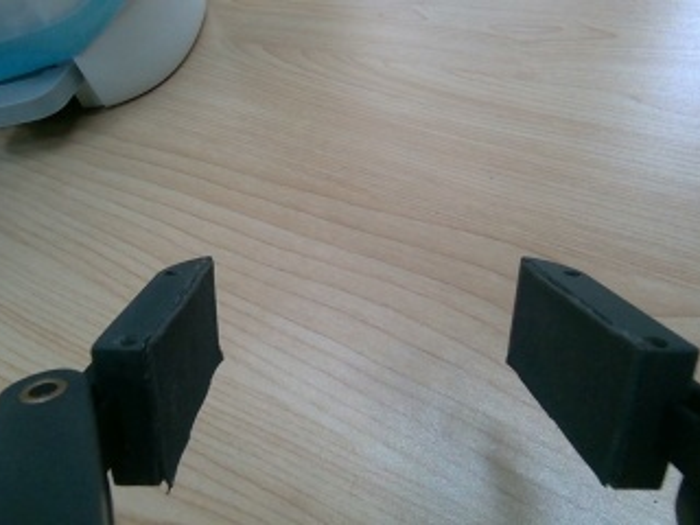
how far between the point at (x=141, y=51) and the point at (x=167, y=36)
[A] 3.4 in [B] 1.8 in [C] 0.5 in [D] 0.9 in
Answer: [D]
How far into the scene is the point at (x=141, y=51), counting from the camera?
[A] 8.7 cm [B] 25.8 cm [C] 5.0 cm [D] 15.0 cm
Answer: [B]
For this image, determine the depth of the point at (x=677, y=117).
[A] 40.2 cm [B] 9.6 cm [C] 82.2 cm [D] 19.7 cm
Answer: [D]
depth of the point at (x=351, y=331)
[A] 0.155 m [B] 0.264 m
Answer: [A]
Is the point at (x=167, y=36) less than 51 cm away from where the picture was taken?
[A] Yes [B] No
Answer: [A]
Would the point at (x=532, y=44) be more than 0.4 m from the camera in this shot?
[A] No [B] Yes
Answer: [A]
